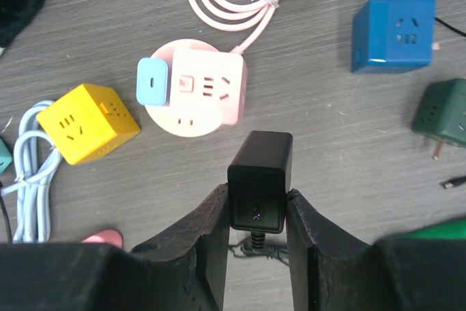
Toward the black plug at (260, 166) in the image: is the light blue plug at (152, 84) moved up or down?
down

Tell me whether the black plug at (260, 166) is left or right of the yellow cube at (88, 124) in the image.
right

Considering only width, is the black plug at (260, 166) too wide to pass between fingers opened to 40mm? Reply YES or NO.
NO

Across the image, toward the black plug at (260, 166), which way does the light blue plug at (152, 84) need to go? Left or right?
right

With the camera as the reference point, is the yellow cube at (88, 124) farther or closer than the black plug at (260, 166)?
farther

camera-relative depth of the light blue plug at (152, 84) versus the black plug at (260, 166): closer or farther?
farther

